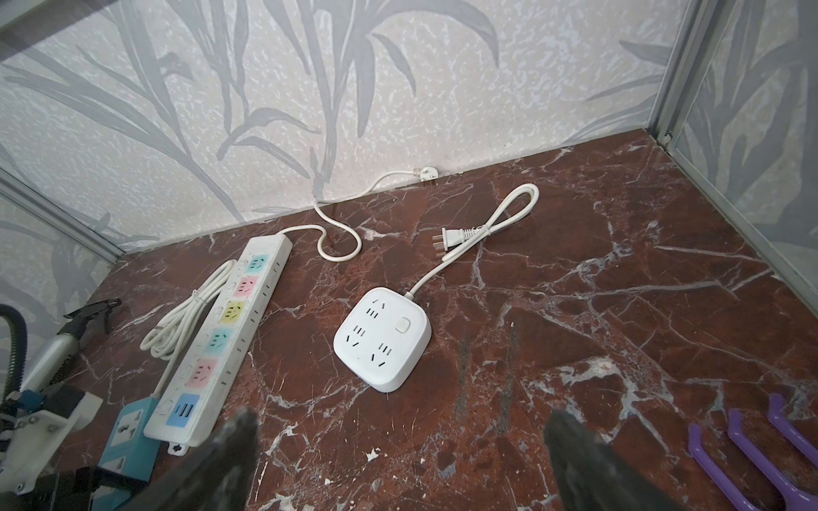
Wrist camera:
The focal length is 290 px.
Distance, please: fingertips to the square socket hub at <383, 339>. Report lengths in cm. No need to be exact.
Answer: 24 centimeters.
How far in front of the tool tip does the loose two-pin plug at <449, 241> sit along the gripper's pointing direction, ignoring sideways offset, in cm? No need to be exact.
Answer: 31 centimeters.
Estimate the left/right move needed to align the gripper with the loose two-pin plug at <449, 241>. Report lengths in cm. No need to be exact.
Answer: 8 centimeters right.
